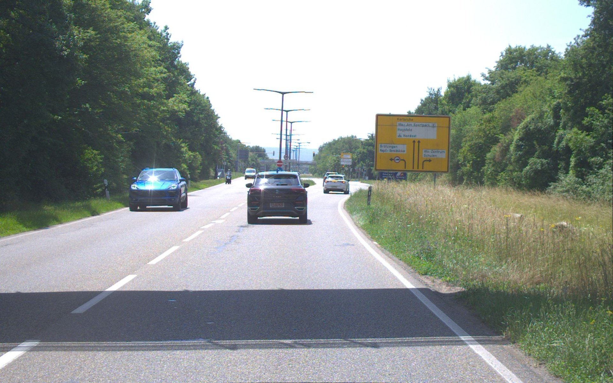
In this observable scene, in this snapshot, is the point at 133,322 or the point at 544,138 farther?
the point at 544,138

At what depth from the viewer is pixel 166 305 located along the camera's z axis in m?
12.2

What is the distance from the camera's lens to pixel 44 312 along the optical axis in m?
11.5

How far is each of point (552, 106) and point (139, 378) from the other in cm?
7239

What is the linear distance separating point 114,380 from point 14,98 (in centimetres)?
3411

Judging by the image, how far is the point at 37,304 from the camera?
40.1 feet

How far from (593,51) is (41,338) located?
213ft

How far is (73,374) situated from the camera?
8.08 m

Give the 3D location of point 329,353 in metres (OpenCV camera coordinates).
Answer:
(0.21, 1.38, 9.15)

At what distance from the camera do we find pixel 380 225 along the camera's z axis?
2897 centimetres

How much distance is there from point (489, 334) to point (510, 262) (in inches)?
284

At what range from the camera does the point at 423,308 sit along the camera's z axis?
1224 centimetres

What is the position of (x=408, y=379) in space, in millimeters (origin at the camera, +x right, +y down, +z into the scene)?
(764, 1404, 8035)

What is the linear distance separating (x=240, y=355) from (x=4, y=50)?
3420cm

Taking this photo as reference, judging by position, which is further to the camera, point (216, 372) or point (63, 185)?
point (63, 185)

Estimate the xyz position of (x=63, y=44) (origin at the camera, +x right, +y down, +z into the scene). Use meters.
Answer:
(-8.63, -5.09, 39.11)

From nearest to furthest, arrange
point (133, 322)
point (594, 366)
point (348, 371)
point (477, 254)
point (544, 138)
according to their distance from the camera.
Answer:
1. point (594, 366)
2. point (348, 371)
3. point (133, 322)
4. point (477, 254)
5. point (544, 138)

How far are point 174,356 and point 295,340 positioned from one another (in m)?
1.31

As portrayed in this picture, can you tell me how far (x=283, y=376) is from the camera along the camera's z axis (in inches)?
318

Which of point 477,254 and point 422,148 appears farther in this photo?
point 422,148

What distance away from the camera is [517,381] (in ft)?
26.2

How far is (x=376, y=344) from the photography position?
9.59m

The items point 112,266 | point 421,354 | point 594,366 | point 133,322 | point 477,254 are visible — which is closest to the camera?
point 594,366
